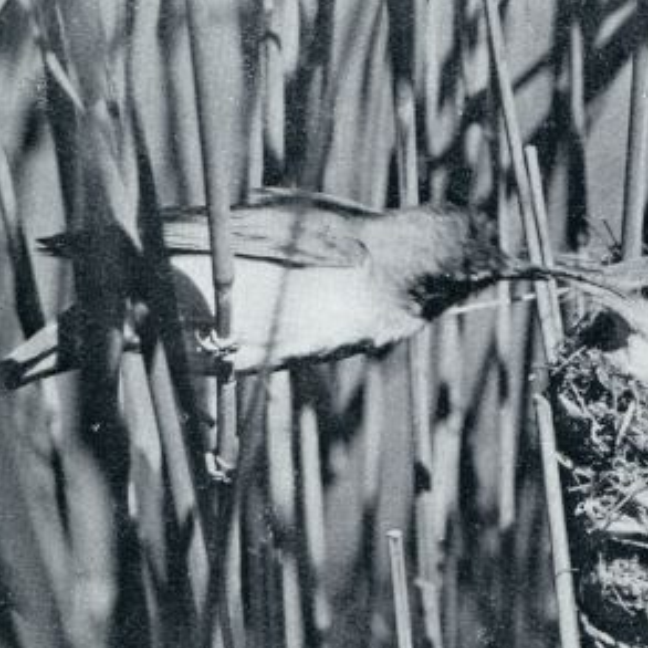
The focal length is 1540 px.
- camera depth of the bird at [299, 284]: 33.8 cm.
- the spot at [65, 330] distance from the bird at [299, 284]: 5.1 cm.
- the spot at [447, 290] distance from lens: 34.3 cm.
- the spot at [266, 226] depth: 32.6 cm.
